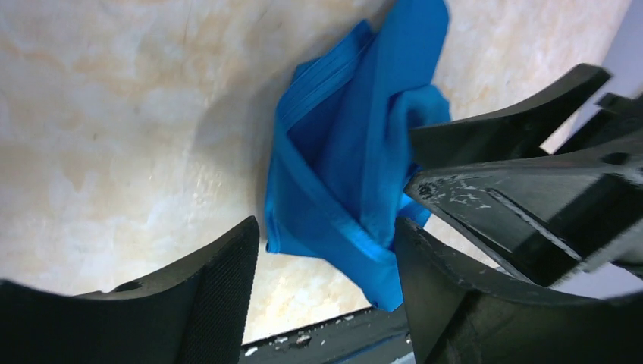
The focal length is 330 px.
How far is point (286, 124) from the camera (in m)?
0.20
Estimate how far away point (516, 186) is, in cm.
14.1
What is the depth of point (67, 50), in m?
0.14
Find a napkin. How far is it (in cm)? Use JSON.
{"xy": [341, 152], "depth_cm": 19.5}
